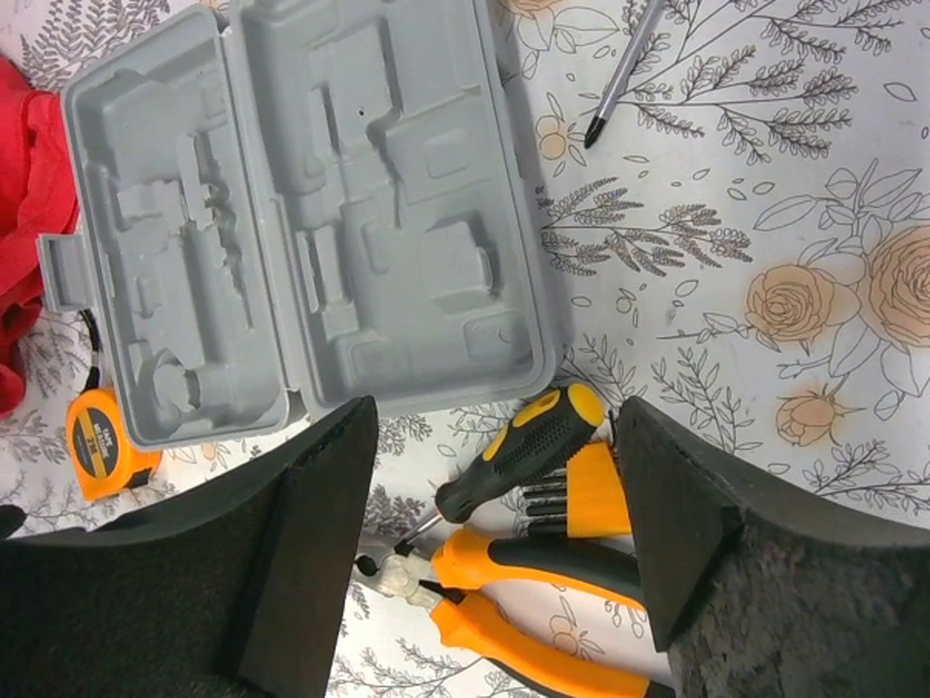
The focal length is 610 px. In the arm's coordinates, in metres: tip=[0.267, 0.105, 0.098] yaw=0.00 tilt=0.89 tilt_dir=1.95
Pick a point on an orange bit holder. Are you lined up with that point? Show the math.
Orange bit holder: at (593, 490)
Spot straight below the gripper: (600, 368)
Error right in the image ≈ 0.000 m
Error up in the image ≈ -0.046 m
Image right, in the arm's axes = (cos(yaw), sin(yaw)) = (cos(0.00), sin(0.00)) = (1.000, 0.000)
Image up, in the arm's axes = (-sin(yaw), cos(yaw)) = (0.000, 1.000)
Move = error right × image right + error up × image up = 0.000 × (1.000, 0.000) + (-0.046) × (0.000, 1.000) = (0.000, -0.046) m
Goal = tip + move = (0.267, 0.105) + (0.000, -0.046) = (0.267, 0.059) m
Distance to move = √(0.000² + (-0.046)²) = 0.046 m
Lined up (within 0.02 m)? 0.046 ≥ 0.02, so no
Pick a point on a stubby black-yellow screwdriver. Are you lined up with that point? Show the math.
Stubby black-yellow screwdriver: at (516, 452)
Spot straight below the gripper: (600, 368)
Error right in the image ≈ -0.024 m
Error up in the image ≈ -0.029 m
Image right, in the arm's axes = (cos(yaw), sin(yaw)) = (cos(0.00), sin(0.00)) = (1.000, 0.000)
Image up, in the arm's axes = (-sin(yaw), cos(yaw)) = (0.000, 1.000)
Move = error right × image right + error up × image up = -0.024 × (1.000, 0.000) + (-0.029) × (0.000, 1.000) = (-0.024, -0.029) m
Goal = tip + move = (0.267, 0.105) + (-0.024, -0.029) = (0.243, 0.076) m
Distance to move = √((-0.024)² + (-0.029)²) = 0.038 m
Lined up (within 0.02 m)? 0.038 ≥ 0.02, so no
